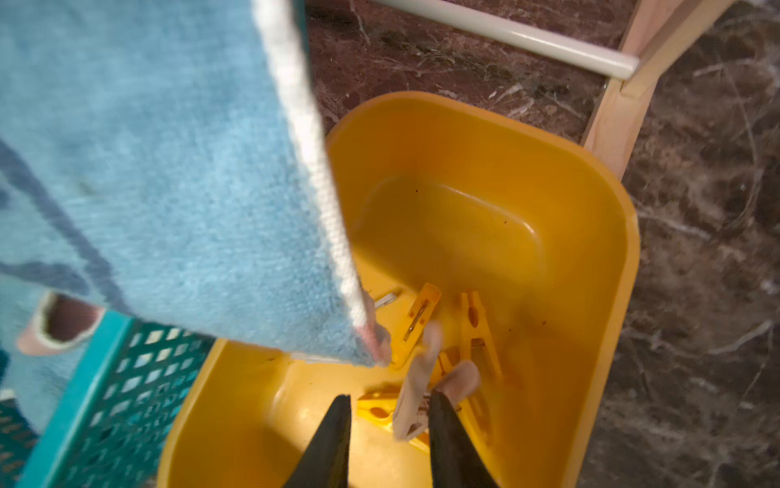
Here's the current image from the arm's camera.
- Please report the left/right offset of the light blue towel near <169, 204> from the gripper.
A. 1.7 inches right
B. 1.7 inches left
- B.
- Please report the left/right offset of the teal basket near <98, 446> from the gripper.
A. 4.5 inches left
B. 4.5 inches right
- A.
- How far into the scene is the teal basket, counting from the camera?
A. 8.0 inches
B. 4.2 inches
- B.
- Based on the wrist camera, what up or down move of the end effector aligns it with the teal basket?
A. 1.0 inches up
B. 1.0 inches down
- B.
